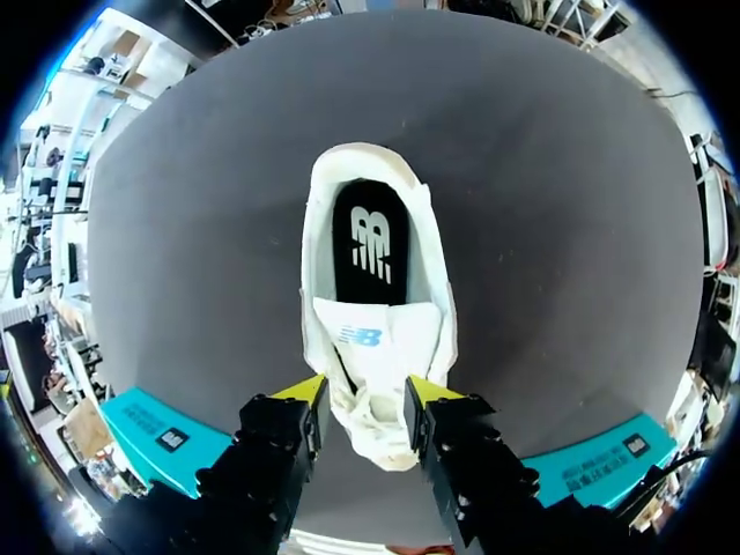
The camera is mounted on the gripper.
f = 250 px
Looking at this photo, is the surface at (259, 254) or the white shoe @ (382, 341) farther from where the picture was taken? The surface at (259, 254) lies farther out.
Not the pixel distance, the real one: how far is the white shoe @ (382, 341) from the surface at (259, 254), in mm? Looks like 178 mm.
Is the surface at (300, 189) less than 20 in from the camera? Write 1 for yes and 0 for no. 1
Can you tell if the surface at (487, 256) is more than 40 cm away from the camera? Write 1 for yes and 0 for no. 0
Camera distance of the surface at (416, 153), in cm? I'd say 20.7 cm.
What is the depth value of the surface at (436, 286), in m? Estimated at 0.139 m.
